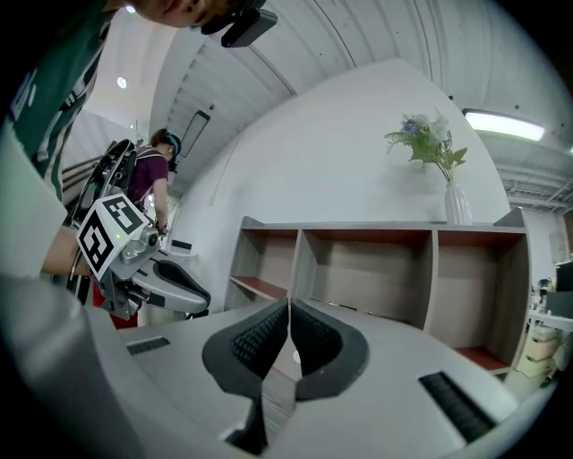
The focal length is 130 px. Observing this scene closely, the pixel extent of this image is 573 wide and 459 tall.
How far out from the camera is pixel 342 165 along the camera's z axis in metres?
0.53

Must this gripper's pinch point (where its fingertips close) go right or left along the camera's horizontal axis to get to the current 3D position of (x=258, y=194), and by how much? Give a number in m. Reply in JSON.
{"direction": "left", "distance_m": 0.190}

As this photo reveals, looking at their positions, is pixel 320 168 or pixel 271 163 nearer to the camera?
pixel 320 168

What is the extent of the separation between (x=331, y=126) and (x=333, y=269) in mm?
744

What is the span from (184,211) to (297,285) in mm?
2976

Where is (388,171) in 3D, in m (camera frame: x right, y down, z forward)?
(0.357, -0.209, 0.401)

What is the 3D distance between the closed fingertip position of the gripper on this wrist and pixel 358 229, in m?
0.26

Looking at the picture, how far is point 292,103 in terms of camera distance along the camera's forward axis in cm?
105.5

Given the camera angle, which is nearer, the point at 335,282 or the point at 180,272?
the point at 180,272

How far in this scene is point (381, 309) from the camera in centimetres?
29.7

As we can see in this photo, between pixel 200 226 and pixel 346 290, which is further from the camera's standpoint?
pixel 200 226

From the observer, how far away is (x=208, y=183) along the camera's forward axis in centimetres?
178.9

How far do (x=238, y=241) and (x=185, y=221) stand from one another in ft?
6.98

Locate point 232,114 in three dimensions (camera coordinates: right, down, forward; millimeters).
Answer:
(-800, -1630, 1480)

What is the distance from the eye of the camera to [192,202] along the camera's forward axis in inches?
81.23

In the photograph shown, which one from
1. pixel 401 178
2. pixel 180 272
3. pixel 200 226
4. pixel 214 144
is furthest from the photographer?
pixel 214 144

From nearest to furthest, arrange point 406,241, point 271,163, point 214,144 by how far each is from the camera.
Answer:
1. point 406,241
2. point 271,163
3. point 214,144

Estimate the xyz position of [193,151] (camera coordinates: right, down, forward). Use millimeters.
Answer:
(-1937, -1584, 2191)

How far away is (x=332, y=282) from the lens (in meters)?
0.40

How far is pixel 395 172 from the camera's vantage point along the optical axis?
0.39 meters

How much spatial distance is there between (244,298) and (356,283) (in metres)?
0.50

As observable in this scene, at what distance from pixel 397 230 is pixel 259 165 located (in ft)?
3.21

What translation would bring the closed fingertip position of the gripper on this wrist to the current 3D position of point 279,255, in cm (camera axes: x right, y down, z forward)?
(-3.2, 5.9, 46.2)

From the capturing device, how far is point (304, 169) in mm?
650

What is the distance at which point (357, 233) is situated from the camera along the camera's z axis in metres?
0.33

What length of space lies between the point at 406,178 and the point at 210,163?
2.88m

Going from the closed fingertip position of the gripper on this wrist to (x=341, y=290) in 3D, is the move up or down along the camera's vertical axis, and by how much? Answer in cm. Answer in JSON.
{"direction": "down", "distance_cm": 13.3}
